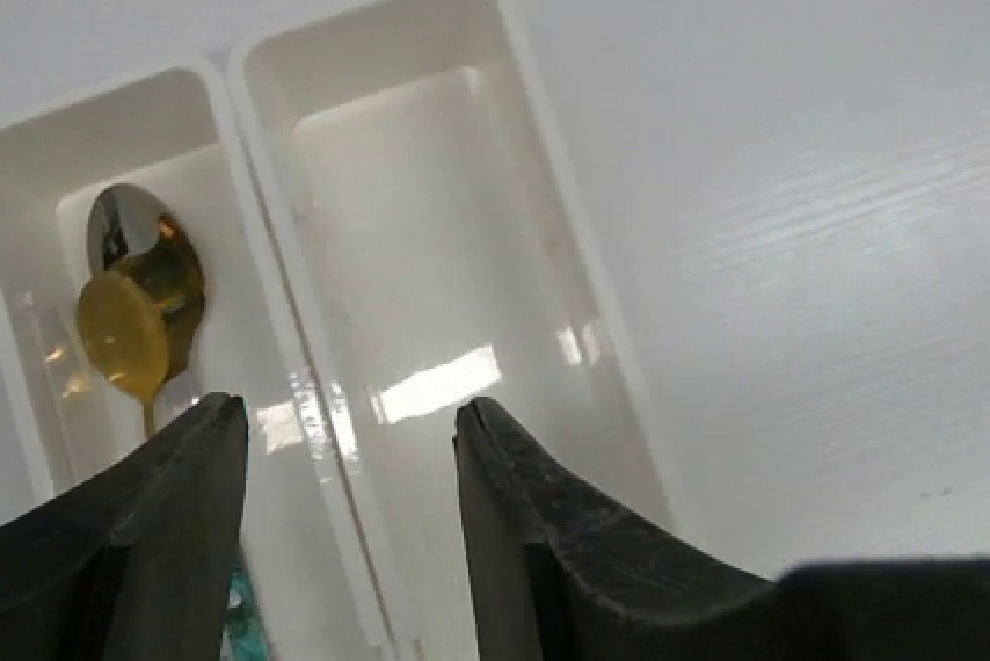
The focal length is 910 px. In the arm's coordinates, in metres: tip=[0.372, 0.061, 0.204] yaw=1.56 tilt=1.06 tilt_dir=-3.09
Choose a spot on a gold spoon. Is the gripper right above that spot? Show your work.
Gold spoon: pixel (128, 325)
Spot straight below the gripper: (431, 437)
Error right in the image ≈ -0.108 m
Error up in the image ≈ 0.041 m
Image right, in the arm's axes = (cos(yaw), sin(yaw)) = (cos(1.56), sin(1.56)) = (0.011, 1.000)
Image up, in the arm's axes = (-sin(yaw), cos(yaw)) = (-1.000, 0.011)
Move = error right · image right + error up · image up = -0.108 · (0.011, 1.000) + 0.041 · (-1.000, 0.011) = (-0.042, -0.108) m
Target = tip + move = (0.372, 0.061) + (-0.042, -0.108) = (0.330, -0.047) m
Distance to move = √((-0.042)² + (-0.108)²) = 0.116 m
Lined up (within 0.02 m)? 0.116 ≥ 0.02, so no
